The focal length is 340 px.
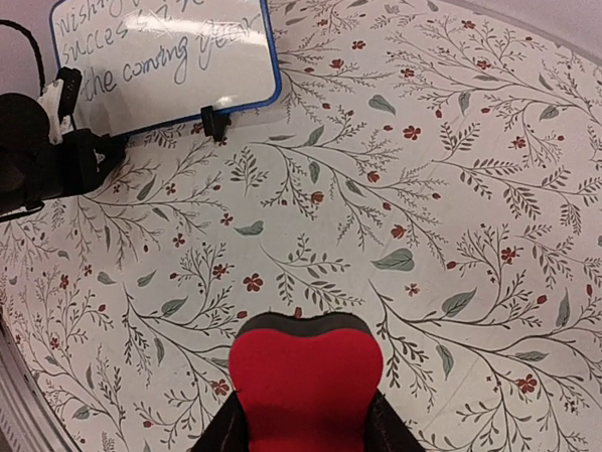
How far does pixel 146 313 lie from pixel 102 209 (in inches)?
6.00

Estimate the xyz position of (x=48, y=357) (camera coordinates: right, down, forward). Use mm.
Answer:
(-304, 159, 316)

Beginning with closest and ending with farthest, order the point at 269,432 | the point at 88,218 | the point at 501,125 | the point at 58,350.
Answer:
the point at 269,432 → the point at 501,125 → the point at 58,350 → the point at 88,218

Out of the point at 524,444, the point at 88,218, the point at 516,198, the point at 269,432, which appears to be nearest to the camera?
the point at 269,432

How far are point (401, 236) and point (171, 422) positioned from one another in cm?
26.2

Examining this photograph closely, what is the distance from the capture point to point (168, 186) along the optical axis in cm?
35.2

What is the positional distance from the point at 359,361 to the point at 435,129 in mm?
280

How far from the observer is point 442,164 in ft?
0.94

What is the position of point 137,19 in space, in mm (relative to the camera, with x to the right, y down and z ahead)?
(-185, -234, 311)

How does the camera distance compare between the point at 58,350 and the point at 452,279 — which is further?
the point at 58,350

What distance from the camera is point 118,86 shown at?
35.9 centimetres

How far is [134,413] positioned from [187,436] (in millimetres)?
63

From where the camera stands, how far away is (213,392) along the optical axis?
0.864ft

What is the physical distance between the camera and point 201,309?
29.3 centimetres

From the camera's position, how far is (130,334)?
11.85 inches

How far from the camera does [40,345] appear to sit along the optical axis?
32.5 centimetres

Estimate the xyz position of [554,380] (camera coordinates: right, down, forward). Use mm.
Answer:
(199, 121, 200)

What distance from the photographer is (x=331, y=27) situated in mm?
384

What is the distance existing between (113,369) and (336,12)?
1.645 feet

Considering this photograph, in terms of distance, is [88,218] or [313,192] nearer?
[313,192]

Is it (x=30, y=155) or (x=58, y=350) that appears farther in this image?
(x=58, y=350)

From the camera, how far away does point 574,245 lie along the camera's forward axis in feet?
0.76
